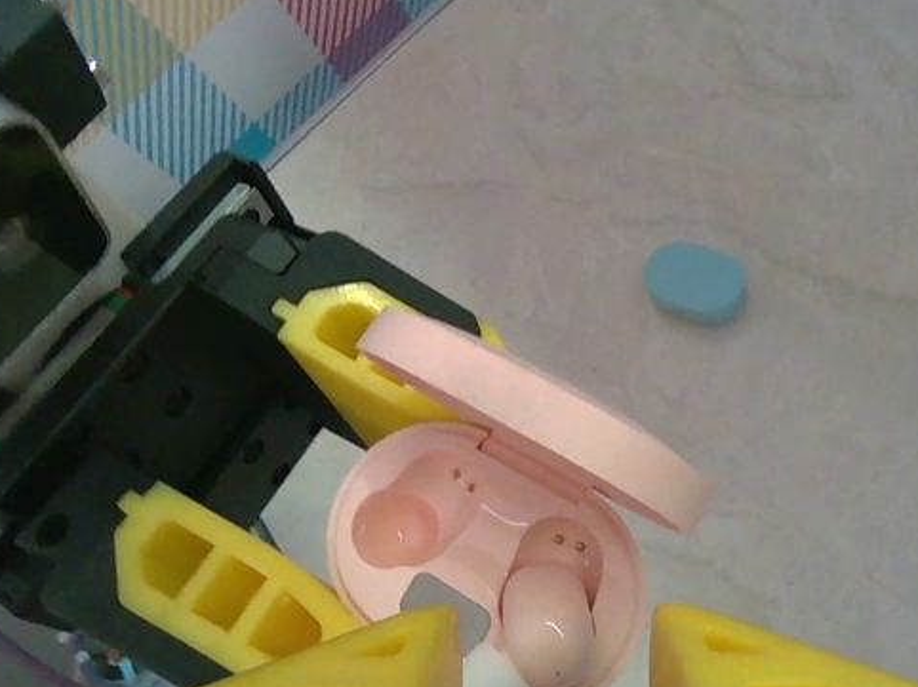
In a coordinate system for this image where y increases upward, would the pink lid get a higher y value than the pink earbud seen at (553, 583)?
yes

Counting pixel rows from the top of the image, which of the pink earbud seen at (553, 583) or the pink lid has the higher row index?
the pink earbud

